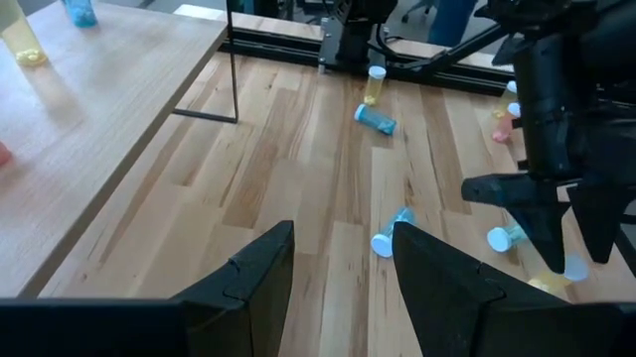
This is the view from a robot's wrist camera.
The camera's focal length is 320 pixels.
Question: Still short of the white cap at (381, 241) after the jaws advance 50 cm straight ahead? Yes or no?
Answer: No

Question: Still short of the blue bottle at (372, 118) after the jaws advance 100 cm straight ahead? Yes or no?
Answer: No

Question: Still short of the yellow bottle at (21, 41) after the jaws advance 40 cm straight ahead? Yes or no?
Answer: No

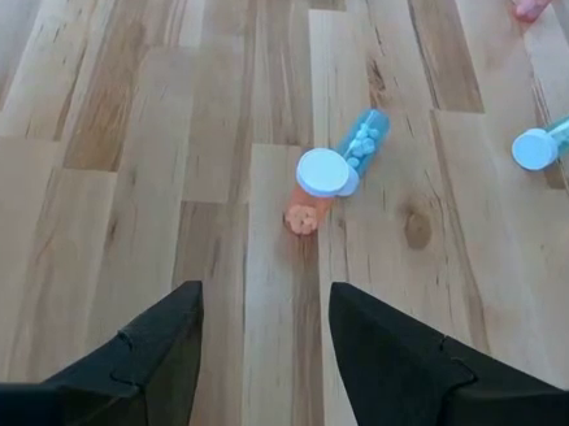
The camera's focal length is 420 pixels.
Question: Still short of the pale teal medicine bottle at (542, 143) after the jaws advance 8 cm straight ahead? Yes or no?
Answer: Yes

